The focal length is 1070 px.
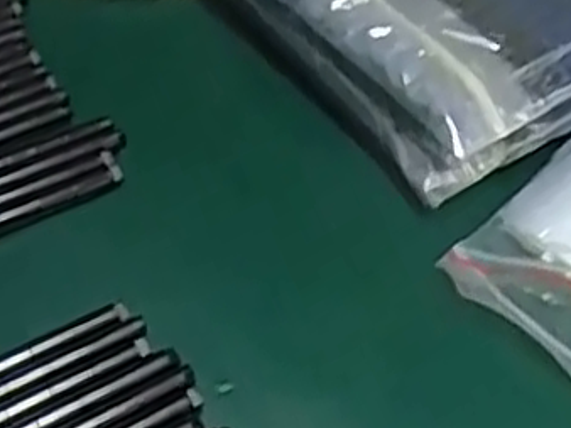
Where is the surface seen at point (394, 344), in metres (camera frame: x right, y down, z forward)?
(0.038, 0.045, 0.376)

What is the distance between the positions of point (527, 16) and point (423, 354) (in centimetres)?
13.3

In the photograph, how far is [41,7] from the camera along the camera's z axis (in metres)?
0.46

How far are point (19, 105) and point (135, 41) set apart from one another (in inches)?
2.82

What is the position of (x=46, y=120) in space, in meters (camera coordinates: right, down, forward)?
(-0.091, -0.035, 0.405)

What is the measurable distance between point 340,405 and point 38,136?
0.493 ft

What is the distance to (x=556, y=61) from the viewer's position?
38.4 centimetres

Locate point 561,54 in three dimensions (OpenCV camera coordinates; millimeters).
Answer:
(101, -58, 386)

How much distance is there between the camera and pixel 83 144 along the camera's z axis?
39.5 centimetres

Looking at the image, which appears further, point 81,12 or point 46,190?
point 81,12

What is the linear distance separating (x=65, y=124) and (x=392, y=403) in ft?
0.53

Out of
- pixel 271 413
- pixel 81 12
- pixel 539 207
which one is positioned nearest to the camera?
pixel 271 413

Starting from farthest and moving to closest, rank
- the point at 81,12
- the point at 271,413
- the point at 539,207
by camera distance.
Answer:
the point at 81,12, the point at 539,207, the point at 271,413

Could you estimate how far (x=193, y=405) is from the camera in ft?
1.07

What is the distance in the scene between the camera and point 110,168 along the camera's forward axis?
1.273ft

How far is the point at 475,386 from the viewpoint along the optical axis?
0.36 metres

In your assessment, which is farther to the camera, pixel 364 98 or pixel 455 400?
pixel 364 98

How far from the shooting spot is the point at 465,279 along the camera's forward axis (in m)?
0.35

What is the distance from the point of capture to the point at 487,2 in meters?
0.40

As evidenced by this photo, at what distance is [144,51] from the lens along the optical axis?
459 mm

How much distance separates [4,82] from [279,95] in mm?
113

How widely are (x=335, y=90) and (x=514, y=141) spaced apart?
7.2cm
